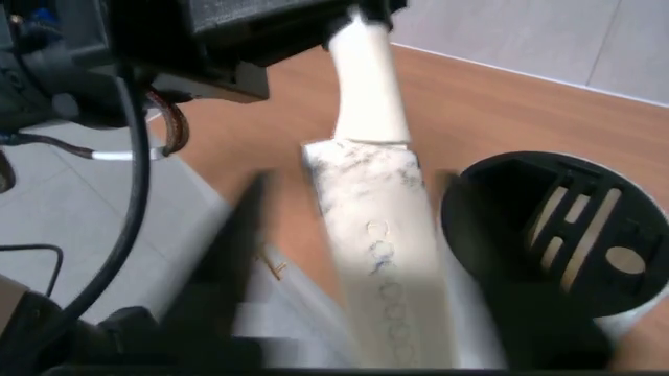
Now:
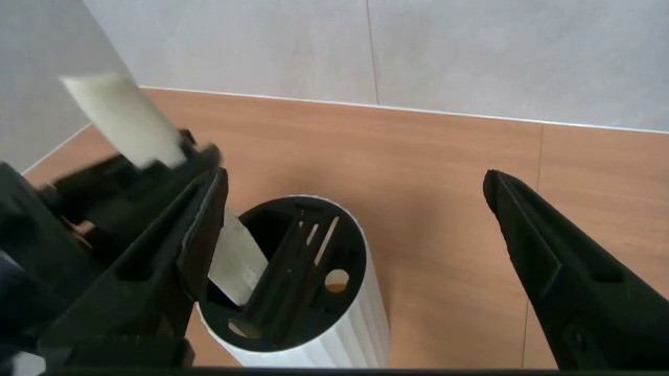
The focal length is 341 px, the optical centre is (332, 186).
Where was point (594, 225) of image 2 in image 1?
out of view
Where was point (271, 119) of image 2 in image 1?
[447, 80]
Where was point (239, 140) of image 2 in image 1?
[411, 95]
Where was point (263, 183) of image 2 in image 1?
[436, 143]
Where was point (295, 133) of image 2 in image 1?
[475, 99]
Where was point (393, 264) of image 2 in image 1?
hidden
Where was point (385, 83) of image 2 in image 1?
[609, 60]
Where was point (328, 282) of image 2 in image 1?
[615, 259]
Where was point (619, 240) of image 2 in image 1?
out of view
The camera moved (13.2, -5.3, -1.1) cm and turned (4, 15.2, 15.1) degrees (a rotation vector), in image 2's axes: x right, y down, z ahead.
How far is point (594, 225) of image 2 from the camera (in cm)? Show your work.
In image 1: out of view, so can't triangulate
Depth ≈ 45.8 cm
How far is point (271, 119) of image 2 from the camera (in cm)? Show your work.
In image 1: (447, 80)
Lens distortion: small
Corrected for the turn = (447, 80) rotated by (-4, -15.2, -15.1) degrees = (326, 96)
Parallax in x = 326 − 271 = 55 px
Pixels from centre = 326 − 332 = -6 px
Depth = (focal length × move right − pixels from centre × move ahead) / parallax = (341 × 13.2 − (-6) × (-1.1)) / 55 = (4501.2 − 6.6) / 55 = 4494.6 / 55 = 81.7 cm
